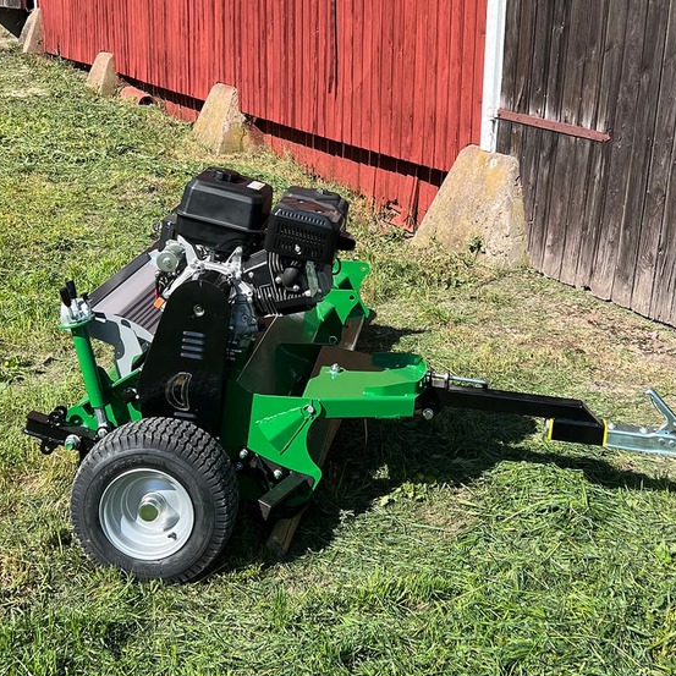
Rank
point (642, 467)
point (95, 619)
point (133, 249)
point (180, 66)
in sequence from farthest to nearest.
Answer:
point (180, 66)
point (133, 249)
point (642, 467)
point (95, 619)

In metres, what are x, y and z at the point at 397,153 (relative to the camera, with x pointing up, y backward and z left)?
(1.54, -8.67, -0.50)

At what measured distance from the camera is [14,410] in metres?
5.01

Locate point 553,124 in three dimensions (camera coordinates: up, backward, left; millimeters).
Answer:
(1440, -6958, -1448)

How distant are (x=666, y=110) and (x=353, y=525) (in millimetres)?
3495

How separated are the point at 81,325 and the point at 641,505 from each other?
2.29m

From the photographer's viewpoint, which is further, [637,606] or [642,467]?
[642,467]

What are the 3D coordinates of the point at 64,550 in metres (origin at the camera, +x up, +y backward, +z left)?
(-0.79, -3.84, 1.01)

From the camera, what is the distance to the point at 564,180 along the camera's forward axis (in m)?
6.96

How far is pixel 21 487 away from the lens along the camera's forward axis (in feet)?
14.3

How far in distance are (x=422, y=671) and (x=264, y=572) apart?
0.80 m

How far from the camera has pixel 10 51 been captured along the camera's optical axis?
1643 centimetres

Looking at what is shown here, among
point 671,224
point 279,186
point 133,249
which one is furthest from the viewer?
point 279,186

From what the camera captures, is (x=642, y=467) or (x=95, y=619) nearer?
(x=95, y=619)

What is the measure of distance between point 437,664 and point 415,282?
13.6 ft

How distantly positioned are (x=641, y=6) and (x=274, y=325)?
345 centimetres

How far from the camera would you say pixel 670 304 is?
6265mm

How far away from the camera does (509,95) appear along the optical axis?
7388 mm

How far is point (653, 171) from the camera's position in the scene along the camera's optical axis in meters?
6.25

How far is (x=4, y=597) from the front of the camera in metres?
3.62

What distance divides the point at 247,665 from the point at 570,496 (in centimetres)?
152

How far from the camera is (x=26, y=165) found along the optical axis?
996cm

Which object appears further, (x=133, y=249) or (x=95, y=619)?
(x=133, y=249)
